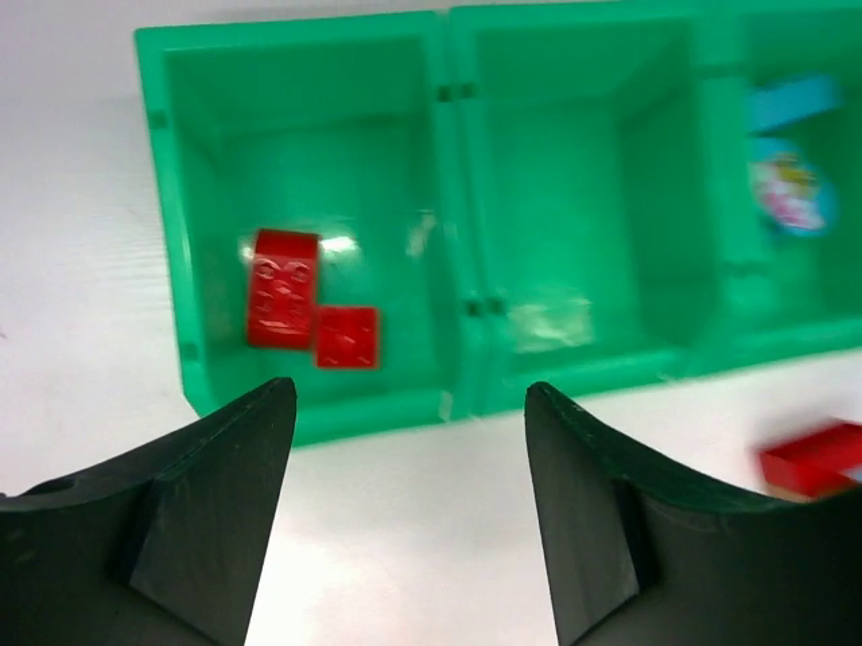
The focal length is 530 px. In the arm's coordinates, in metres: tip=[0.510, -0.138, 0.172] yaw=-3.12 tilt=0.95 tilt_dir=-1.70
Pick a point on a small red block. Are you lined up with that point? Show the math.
Small red block: pixel (348, 330)
Spot straight below the gripper: (366, 376)
Gap right in the picture ≈ -0.010 m
Gap up in the picture ≈ 0.024 m
Picture right, in the arm's axes = (cos(yaw), sin(yaw)) = (cos(-3.12), sin(-3.12)) = (-1.000, -0.022)
Picture up, in the arm's axes = (-sin(yaw), cos(yaw)) = (0.022, -1.000)
Move = gap right · picture right + gap up · picture up = -0.010 · (-1.000, -0.022) + 0.024 · (0.022, -1.000) = (0.011, -0.024) m
Goal = tip + move = (0.510, -0.138) + (0.011, -0.024) = (0.521, -0.162) m
Length of the move = √(0.011² + (-0.024)²) = 0.026 m
Lined up (within 0.02 m)? 0.026 ≥ 0.02, so no
